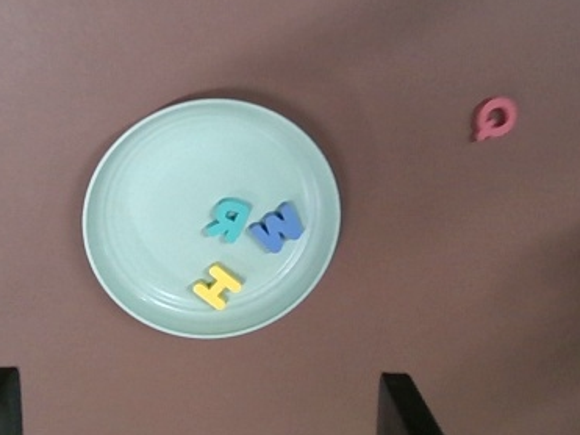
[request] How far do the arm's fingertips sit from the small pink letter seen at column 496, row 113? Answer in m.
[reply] Approximately 0.42 meters.
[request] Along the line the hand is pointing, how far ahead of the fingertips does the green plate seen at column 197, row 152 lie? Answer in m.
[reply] Approximately 0.31 meters.
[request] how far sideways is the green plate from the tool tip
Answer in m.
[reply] Left by 0.02 meters.
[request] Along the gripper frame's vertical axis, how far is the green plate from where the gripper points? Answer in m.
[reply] Up by 0.05 meters.
